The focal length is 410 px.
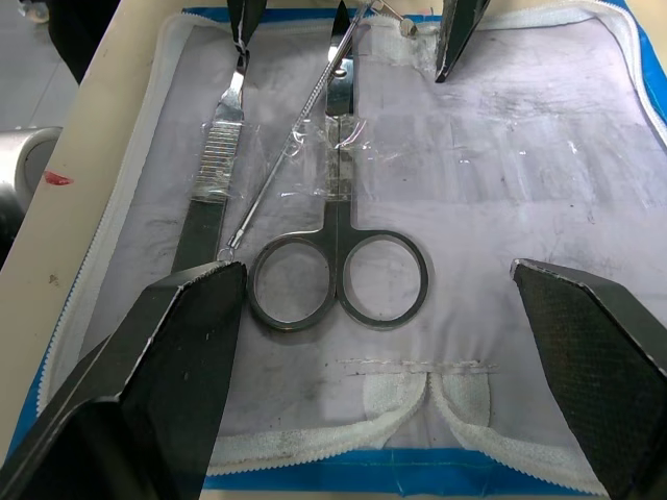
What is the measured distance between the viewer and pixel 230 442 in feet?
0.291

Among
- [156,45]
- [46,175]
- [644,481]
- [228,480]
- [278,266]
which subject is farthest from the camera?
[156,45]

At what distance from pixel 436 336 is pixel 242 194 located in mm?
67

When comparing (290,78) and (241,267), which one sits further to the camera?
(290,78)

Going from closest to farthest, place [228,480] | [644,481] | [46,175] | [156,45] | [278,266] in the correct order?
1. [644,481]
2. [228,480]
3. [278,266]
4. [46,175]
5. [156,45]

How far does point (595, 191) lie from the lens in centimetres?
11.8

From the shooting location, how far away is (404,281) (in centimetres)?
10.7

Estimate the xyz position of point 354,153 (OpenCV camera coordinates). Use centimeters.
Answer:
(0.6, -2.9, 12.8)

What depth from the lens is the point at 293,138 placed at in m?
0.131

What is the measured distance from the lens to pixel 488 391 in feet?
0.305

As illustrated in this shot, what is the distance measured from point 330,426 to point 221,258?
51 mm

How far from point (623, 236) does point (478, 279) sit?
0.043m

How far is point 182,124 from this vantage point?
13.5 centimetres

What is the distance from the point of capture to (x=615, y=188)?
0.390 feet

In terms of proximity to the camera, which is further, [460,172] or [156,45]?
[156,45]

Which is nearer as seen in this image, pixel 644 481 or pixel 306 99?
pixel 644 481

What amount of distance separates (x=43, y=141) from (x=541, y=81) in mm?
288

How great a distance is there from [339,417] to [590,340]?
5.3cm

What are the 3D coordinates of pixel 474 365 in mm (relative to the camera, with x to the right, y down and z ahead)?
(33, 28, 96)

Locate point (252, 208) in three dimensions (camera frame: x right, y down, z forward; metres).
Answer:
(-0.023, -0.011, 0.118)

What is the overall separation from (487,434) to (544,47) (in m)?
0.140

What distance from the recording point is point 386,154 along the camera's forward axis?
0.127 meters

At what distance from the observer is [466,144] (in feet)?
0.423
